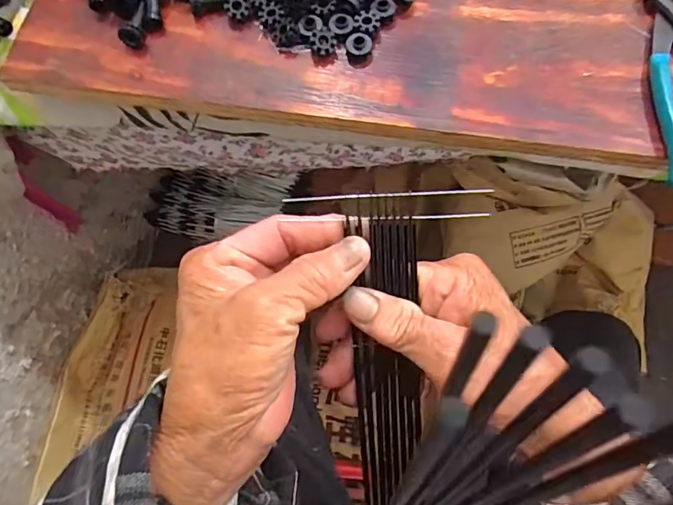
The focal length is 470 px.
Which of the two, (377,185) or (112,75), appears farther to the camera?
(377,185)

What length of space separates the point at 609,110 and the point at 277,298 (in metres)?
0.278

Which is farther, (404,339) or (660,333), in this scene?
(660,333)

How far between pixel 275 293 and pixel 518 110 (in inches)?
9.18

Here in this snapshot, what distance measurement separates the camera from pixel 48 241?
75.1 centimetres

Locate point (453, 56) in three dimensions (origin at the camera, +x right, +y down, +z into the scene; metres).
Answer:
(0.086, -0.143, 0.347)

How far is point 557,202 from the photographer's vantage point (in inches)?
31.53

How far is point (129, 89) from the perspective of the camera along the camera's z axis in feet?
1.164

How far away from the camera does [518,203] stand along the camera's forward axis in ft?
2.627

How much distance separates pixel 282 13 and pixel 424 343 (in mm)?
270

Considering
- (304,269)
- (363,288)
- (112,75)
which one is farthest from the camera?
(112,75)

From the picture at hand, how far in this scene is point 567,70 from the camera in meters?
0.343

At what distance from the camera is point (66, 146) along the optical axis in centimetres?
55.1

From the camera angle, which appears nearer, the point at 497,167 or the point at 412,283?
the point at 412,283

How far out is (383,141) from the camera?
0.515 metres

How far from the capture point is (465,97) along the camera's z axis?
1.102 feet

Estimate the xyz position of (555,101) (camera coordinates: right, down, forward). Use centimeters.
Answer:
(15.5, -10.7, 33.7)

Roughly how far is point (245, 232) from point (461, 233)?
62.9 cm

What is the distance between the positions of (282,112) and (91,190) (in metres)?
0.628

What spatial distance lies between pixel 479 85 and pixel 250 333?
0.251 meters

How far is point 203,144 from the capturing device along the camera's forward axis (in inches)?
19.51

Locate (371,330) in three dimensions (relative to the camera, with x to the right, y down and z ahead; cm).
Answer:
(1.7, 3.9, 23.4)

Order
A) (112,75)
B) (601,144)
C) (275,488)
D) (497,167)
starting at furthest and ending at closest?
(497,167) → (112,75) → (601,144) → (275,488)
